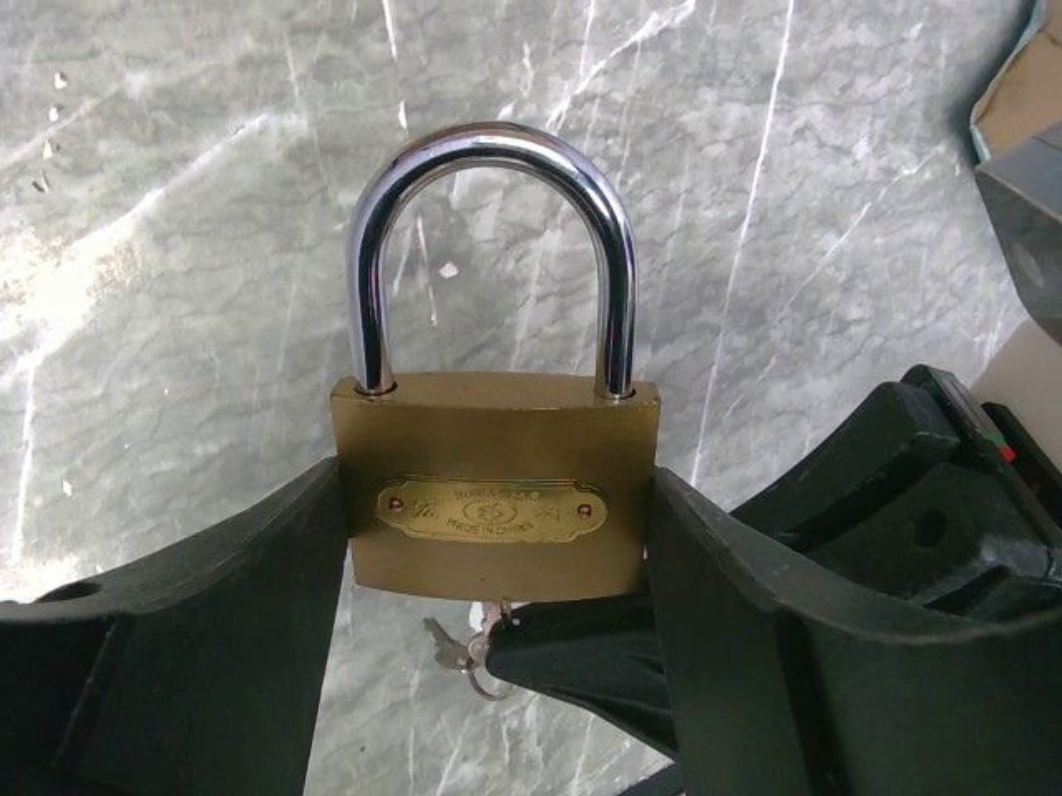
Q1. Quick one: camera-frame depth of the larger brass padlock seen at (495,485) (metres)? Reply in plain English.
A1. Seen from the camera, the larger brass padlock seen at (495,485) lies at a depth of 0.134 metres.

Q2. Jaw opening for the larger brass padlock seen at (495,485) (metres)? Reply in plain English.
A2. Edge to edge, the larger brass padlock seen at (495,485) spans 0.056 metres.

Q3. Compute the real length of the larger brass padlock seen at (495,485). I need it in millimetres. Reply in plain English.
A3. The overall length of the larger brass padlock seen at (495,485) works out to 99 millimetres.

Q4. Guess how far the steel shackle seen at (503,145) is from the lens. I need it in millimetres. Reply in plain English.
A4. The steel shackle seen at (503,145) is at a depth of 118 millimetres.

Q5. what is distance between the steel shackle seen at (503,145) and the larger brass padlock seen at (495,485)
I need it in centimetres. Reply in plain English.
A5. Going straight from the steel shackle seen at (503,145) to the larger brass padlock seen at (495,485) covers 6.6 centimetres.

